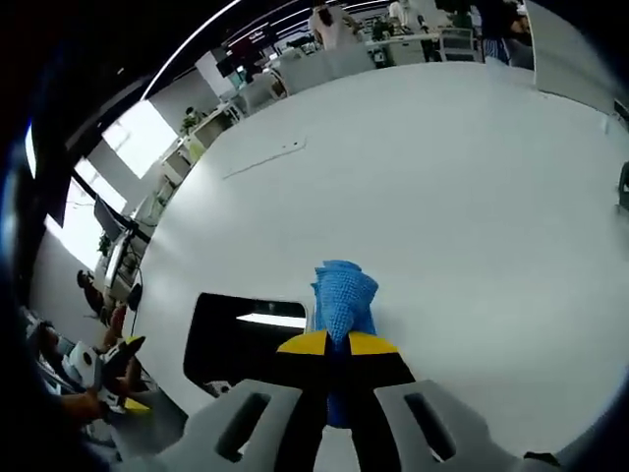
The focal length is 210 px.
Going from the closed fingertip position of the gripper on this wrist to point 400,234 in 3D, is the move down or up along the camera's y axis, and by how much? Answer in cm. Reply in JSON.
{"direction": "up", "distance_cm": 6.0}

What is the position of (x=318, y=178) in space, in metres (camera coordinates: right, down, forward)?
(-0.011, -0.102, 0.340)

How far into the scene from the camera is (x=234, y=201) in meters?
0.423

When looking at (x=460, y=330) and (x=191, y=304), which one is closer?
(x=460, y=330)

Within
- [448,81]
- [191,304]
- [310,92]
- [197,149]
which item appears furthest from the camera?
[197,149]

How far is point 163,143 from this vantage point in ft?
10.829

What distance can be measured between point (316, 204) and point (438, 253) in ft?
0.609

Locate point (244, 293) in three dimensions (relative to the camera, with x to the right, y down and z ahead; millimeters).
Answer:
(-114, 77, 268)

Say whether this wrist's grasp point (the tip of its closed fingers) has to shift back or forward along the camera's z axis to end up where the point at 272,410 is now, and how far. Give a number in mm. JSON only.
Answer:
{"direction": "back", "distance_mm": 82}

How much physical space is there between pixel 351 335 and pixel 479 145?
0.349 meters

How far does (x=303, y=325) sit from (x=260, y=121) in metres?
0.822

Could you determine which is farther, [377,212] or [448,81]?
[448,81]

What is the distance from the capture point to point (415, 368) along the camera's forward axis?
0.480ft

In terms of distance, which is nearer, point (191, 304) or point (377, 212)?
point (377, 212)

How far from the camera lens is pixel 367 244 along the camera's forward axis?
237 mm

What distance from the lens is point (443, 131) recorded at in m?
0.292

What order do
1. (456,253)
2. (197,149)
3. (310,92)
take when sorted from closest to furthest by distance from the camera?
(456,253) < (310,92) < (197,149)

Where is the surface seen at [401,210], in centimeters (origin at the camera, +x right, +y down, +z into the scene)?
(9.4, -3.4, 24.2)

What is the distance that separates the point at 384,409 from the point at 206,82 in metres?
6.237

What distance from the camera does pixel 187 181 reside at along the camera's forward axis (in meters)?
0.762

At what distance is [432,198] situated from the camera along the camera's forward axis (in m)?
0.233

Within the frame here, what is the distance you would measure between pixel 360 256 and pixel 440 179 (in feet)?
0.511

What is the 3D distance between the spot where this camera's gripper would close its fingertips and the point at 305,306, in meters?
0.103

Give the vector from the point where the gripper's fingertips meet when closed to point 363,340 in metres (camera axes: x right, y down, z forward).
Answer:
(0.008, -0.005, -0.035)

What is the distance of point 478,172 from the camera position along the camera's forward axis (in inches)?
8.73

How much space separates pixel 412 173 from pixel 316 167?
17.2 cm

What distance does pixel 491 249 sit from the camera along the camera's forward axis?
0.169m
